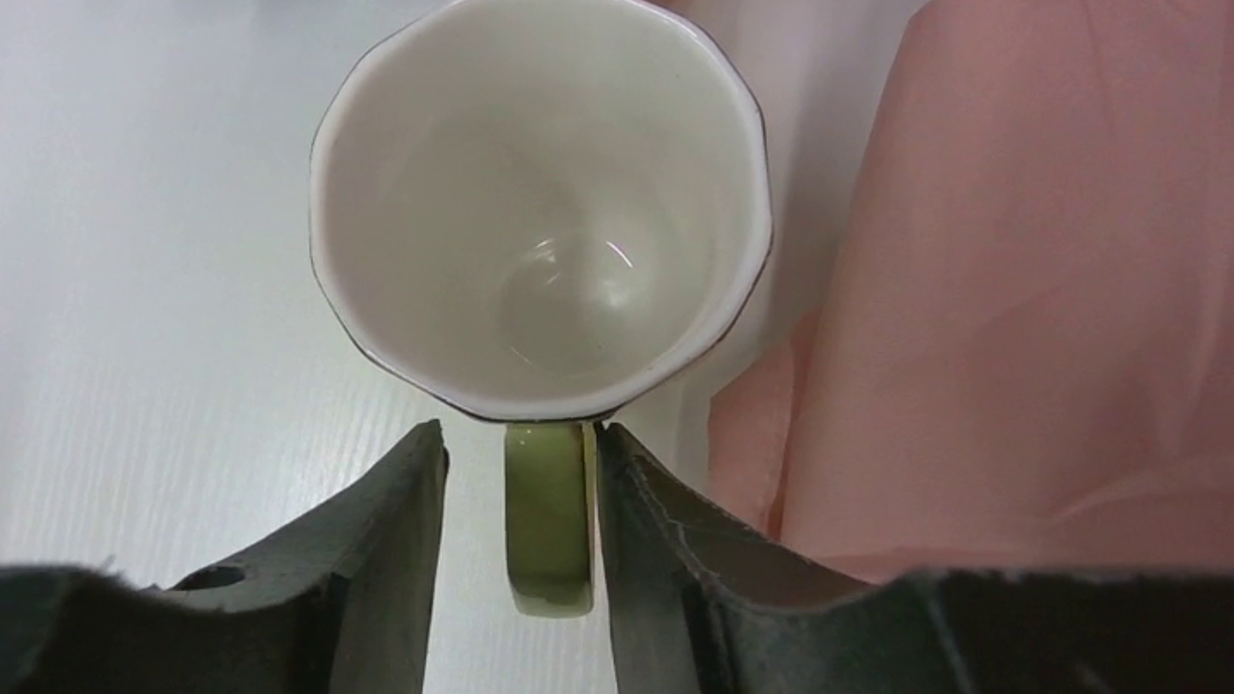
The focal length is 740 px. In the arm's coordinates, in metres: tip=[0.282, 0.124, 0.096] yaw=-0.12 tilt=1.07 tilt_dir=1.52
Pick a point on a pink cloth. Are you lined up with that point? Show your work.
Pink cloth: at (1002, 421)
Where the gripper would land if lowered vertically: (517, 437)
Gap right in the picture ≈ 0.105 m
Gap up in the picture ≈ 0.005 m
Picture right, in the arm's axes = (cos(yaw), sin(yaw)) = (cos(-0.12), sin(-0.12)) = (0.993, -0.120)
Picture up, in the arm's axes = (-sin(yaw), cos(yaw)) = (0.120, 0.993)
Move = gap right × picture right + gap up × picture up = 0.105 × (0.993, -0.120) + 0.005 × (0.120, 0.993) = (0.105, -0.008) m
New position = tip + move = (0.282, 0.124) + (0.105, -0.008) = (0.387, 0.116) m
Distance to move = √(0.105² + (-0.008)²) = 0.105 m
Lined up (within 0.02 m)? 0.105 ≥ 0.02, so no
